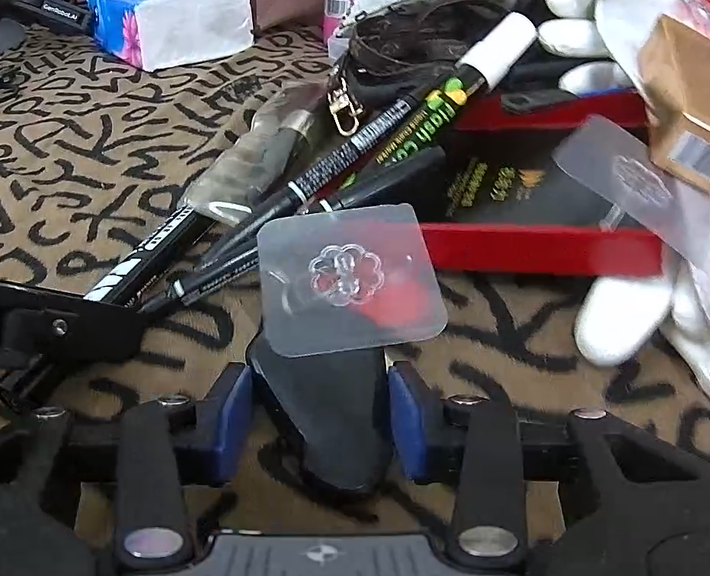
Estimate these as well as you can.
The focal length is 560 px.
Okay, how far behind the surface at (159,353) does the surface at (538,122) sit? 6.4 centimetres
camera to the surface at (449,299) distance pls 20.2 centimetres
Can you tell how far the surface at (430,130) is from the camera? 22.5 centimetres
